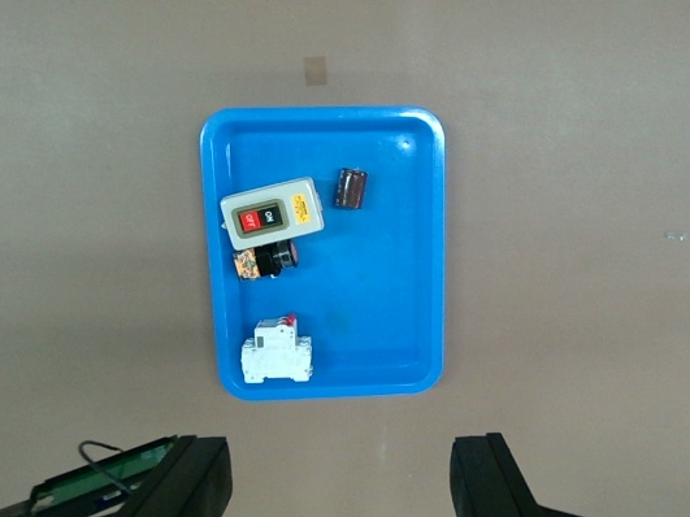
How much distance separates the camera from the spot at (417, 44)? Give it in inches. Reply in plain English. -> Relative to the camera, the spot at (417, 44) sits at a depth of 22 in.
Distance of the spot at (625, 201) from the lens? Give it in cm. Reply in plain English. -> The spot at (625, 201) has a depth from the camera of 59 cm.
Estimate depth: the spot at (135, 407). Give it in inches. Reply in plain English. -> The z-distance from the camera to the spot at (135, 407) is 25 in.
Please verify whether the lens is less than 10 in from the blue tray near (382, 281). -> no
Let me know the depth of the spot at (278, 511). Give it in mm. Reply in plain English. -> From the viewpoint of this photo, the spot at (278, 511) is 656 mm away.
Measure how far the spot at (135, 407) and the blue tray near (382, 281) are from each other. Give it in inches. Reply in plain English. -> Measured in 3D, the distance from the spot at (135, 407) to the blue tray near (382, 281) is 13 in.
